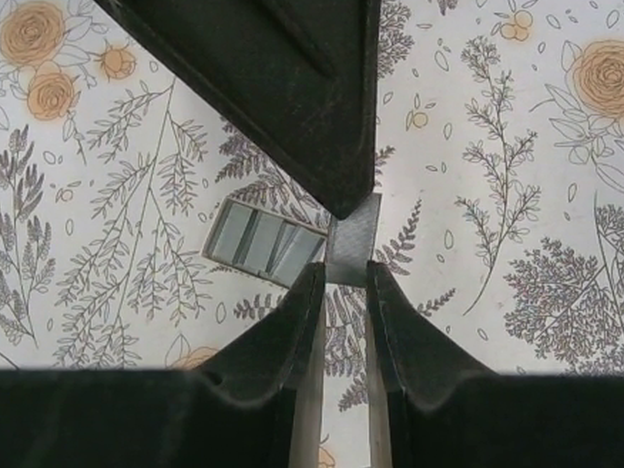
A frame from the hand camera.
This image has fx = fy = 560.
- camera-to-surface at (117,250) distance: 278 mm
- the surface at (227,411)-the surface at (524,181) closer to camera: the surface at (227,411)
- the surface at (524,181) → the surface at (433,134) length: 47 mm
